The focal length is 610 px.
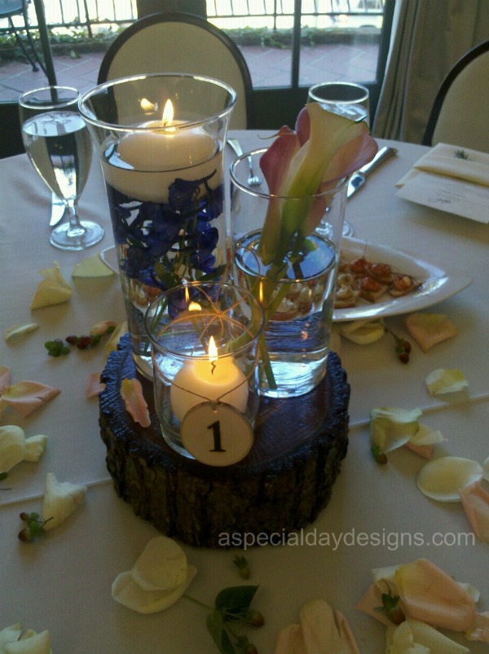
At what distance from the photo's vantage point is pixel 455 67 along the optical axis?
59.8 inches

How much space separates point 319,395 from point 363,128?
0.31 metres

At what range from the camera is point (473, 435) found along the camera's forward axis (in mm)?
739

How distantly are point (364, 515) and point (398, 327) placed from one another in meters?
0.33

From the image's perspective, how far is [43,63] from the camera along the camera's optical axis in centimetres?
272

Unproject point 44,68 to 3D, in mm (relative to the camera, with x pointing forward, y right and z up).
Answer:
(2645, -864, 1119)

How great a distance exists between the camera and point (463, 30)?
2.35 m

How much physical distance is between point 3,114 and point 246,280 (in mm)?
2367

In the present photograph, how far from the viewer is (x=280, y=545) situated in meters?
0.64

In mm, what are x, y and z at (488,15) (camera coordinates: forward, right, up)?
(2342, 933, 1190)

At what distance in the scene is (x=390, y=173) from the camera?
1.24 metres

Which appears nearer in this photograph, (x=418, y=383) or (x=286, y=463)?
(x=286, y=463)

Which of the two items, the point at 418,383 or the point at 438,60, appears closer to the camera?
the point at 418,383

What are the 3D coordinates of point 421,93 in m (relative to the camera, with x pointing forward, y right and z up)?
(2.50, 0.72, 0.95)

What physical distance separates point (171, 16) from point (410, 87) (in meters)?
1.27

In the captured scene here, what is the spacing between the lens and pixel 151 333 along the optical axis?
58 centimetres

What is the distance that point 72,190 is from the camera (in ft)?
3.46

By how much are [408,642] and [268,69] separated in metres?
2.94

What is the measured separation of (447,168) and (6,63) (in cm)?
246

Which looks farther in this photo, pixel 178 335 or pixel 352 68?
pixel 352 68

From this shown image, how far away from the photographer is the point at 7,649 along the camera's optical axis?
0.53 meters

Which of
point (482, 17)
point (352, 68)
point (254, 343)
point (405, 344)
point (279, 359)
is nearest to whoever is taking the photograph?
point (254, 343)

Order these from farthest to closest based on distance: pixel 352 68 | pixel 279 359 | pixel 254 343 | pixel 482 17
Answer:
pixel 352 68, pixel 482 17, pixel 279 359, pixel 254 343
